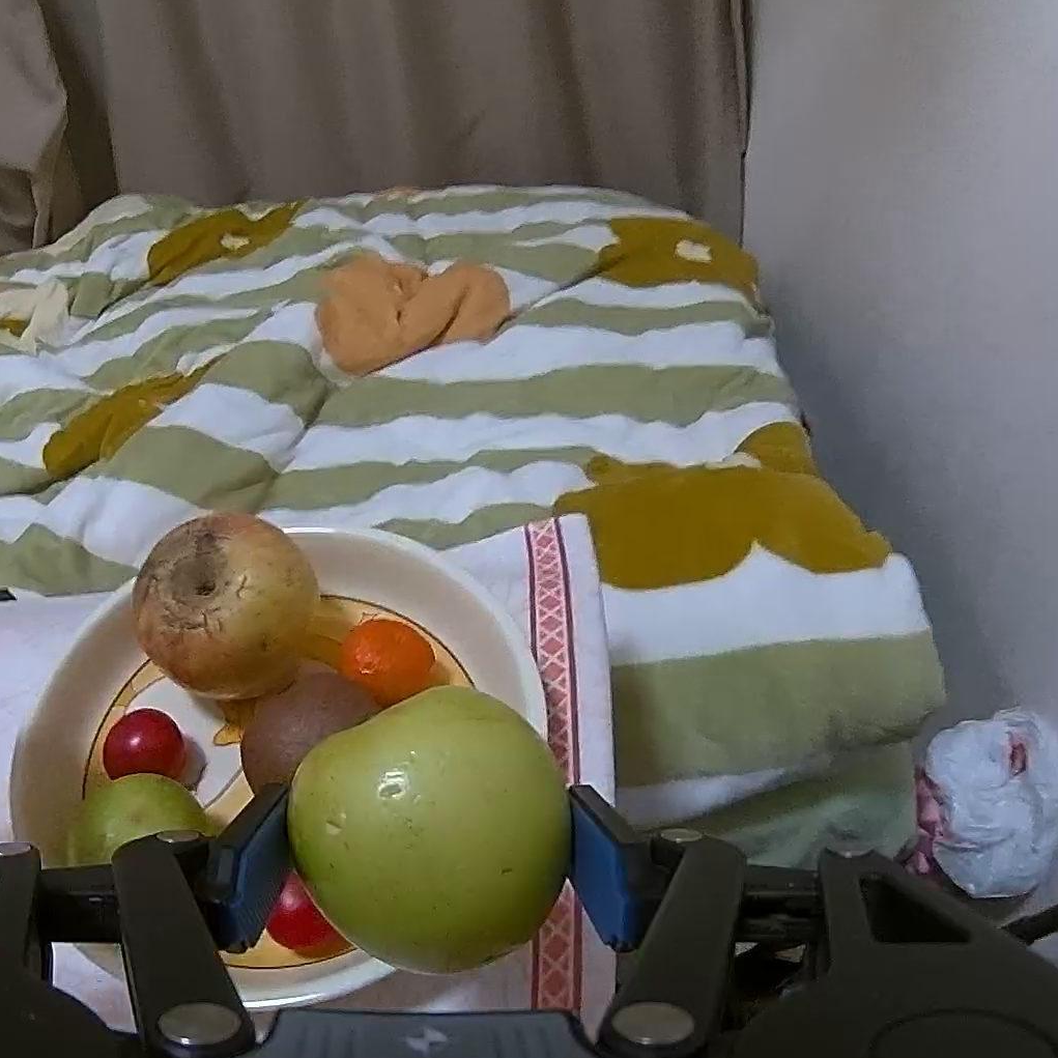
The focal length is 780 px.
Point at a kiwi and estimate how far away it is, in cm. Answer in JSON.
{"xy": [317, 706], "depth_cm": 25.4}
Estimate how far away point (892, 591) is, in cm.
41.5
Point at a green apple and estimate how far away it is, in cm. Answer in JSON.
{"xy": [426, 819], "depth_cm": 11.3}
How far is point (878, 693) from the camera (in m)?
0.40
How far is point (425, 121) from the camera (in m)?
1.12
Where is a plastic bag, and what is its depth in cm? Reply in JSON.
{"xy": [1002, 776], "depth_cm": 49.4}
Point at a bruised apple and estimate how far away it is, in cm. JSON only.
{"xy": [225, 590], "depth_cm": 27.1}
